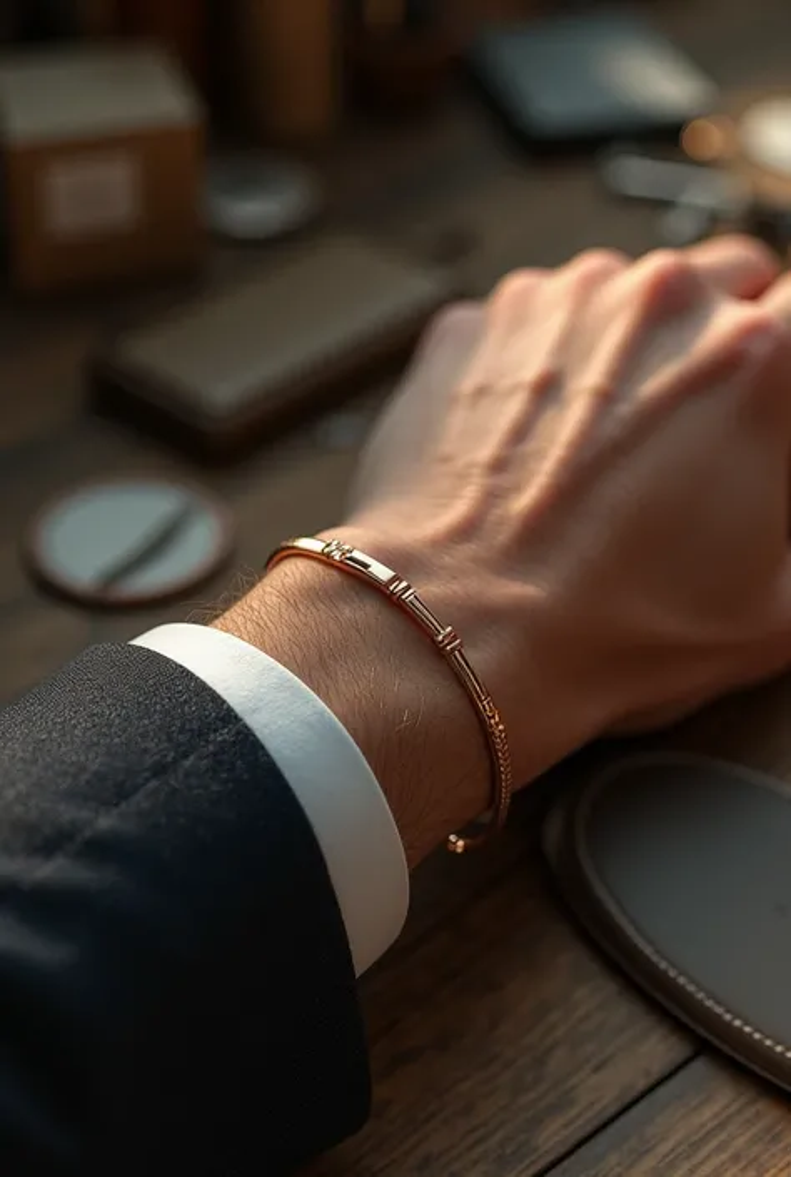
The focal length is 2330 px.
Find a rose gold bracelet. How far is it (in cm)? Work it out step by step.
Pixel: (444, 646)
Edges: (337, 540), (508, 810)
Apparent span = sqrt((508 - 337)^2 + (810 - 540)^2) = 320 px
Real span ≈ 7.1 cm
Depth = focal length * real span / apparent span = 2330 * 7.1 / 320 = 51.7 cm
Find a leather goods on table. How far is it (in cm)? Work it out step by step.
Pixel: (269, 344)
Edges: (102, 404), (443, 274)
Apparent span = sqrt((443 - 102)^2 + (404 - 274)^2) = 365 px
Real span ≈ 10.5 cm
Depth = focal length * real span / apparent span = 2330 * 10.5 / 365 = 67.0 cm
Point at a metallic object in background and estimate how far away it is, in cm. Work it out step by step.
Pixel: (129, 541)
Edges: (27, 551), (232, 531)
Apparent span = sqrt((232 - 27)^2 + (551 - 531)^2) = 206 px
Real span ≈ 5.5 cm
Depth = focal length * real span / apparent span = 2330 * 5.5 / 206 = 62.2 cm
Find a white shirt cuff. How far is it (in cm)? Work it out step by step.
Pixel: (309, 778)
Edges: (192, 625), (403, 925)
Apparent span = sqrt((403 - 192)^2 + (925 - 625)^2) = 367 px
Real span ≈ 7.5 cm
Depth = focal length * real span / apparent span = 2330 * 7.5 / 367 = 47.6 cm
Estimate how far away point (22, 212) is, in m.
0.71
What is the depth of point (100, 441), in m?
0.67
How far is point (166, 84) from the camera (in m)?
0.73
